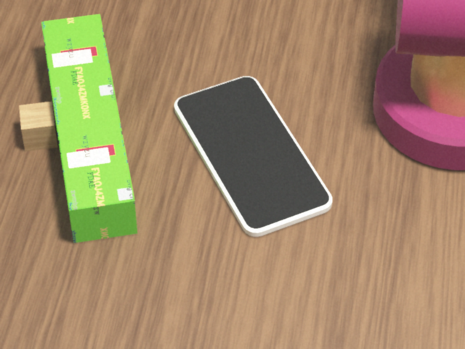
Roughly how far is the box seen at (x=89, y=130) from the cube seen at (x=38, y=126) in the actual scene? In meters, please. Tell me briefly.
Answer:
Roughly 0.047 meters in a straight line.
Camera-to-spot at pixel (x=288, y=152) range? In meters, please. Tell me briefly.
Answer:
Somewhere near 1.057 meters.
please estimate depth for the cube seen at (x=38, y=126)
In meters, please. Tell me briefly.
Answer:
Roughly 1.052 meters.
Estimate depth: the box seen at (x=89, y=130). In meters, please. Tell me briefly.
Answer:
Close to 1.030 meters.
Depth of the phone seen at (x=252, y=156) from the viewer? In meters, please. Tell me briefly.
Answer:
About 1.054 meters.
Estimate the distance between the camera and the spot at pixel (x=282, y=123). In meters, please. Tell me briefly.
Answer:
Depth: 1.077 meters.
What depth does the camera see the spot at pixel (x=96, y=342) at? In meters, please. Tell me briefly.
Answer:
Depth: 0.957 meters.
